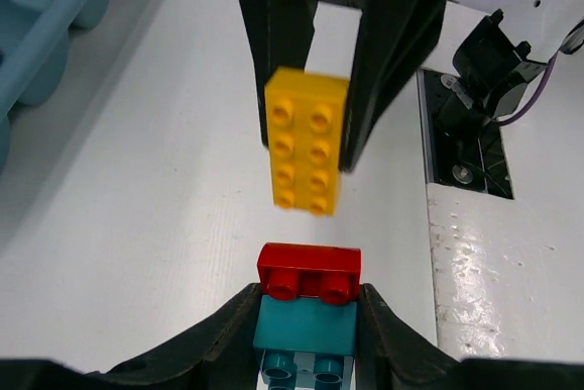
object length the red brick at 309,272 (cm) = 3.1
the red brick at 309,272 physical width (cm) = 1.6
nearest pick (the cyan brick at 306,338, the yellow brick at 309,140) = cyan brick
